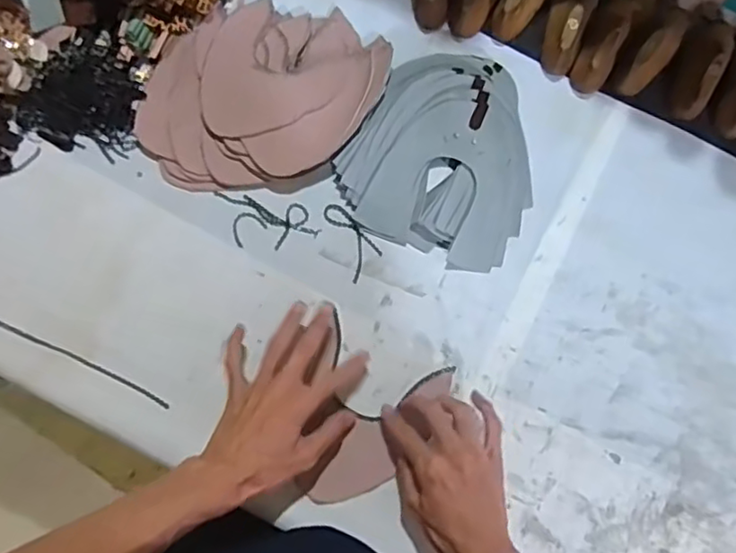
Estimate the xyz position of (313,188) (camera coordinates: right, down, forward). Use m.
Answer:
(-0.059, -0.098, 0.684)

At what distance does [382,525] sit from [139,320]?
0.317 metres

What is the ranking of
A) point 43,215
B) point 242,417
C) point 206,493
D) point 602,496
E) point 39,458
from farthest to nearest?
point 39,458 > point 43,215 > point 602,496 > point 242,417 > point 206,493

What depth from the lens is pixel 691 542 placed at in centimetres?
61.2

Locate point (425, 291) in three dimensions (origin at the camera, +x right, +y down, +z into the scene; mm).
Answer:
(62, 15, 661)

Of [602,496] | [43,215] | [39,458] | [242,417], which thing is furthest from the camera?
[39,458]

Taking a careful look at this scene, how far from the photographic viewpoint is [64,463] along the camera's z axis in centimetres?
138.6

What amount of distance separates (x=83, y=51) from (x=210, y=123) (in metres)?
0.170

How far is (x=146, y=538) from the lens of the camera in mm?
450

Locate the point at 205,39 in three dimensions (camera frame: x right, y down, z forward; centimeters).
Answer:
(-18.4, -27.1, 70.0)

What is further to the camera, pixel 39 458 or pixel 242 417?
pixel 39 458

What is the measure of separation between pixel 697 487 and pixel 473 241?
0.333 metres

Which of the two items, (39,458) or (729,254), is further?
(39,458)

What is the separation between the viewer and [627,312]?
2.152 feet

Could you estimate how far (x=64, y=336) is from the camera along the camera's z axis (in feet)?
2.133

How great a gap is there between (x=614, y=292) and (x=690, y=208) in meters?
0.129

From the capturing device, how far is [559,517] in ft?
2.024

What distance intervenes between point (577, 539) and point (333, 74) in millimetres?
546

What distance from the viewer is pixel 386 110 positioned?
25.49 inches

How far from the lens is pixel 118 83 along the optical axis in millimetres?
705

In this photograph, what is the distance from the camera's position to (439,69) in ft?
2.090

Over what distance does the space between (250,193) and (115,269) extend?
16.0 centimetres
